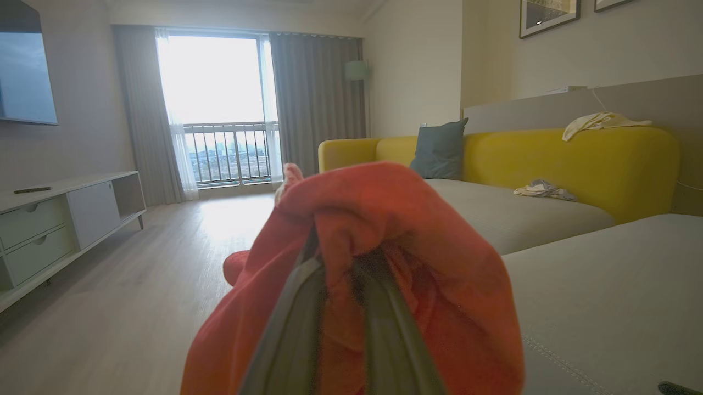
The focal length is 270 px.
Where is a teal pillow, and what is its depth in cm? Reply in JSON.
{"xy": [438, 162], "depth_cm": 186.8}
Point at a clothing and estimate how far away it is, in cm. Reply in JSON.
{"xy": [604, 119], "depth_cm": 119.6}
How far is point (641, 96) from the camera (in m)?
1.146
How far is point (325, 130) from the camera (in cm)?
371.0
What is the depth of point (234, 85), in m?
3.323
